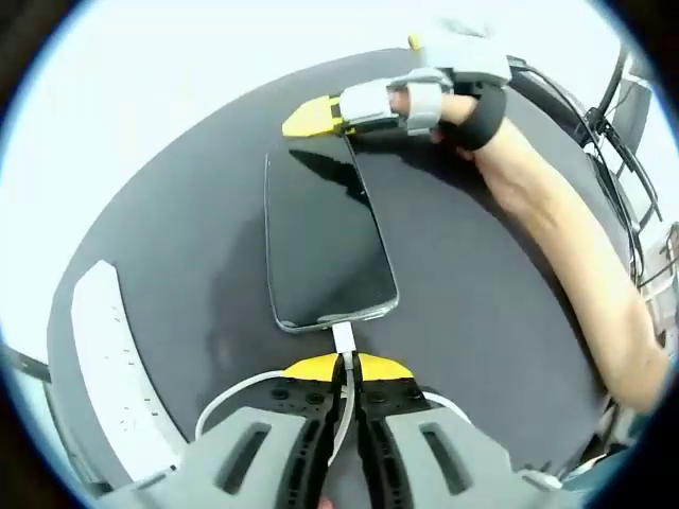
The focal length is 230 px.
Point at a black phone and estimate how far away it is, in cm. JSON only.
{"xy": [331, 275], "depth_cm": 14.7}
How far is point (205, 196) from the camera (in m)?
0.19
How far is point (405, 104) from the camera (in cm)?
11.9
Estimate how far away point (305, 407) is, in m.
0.06
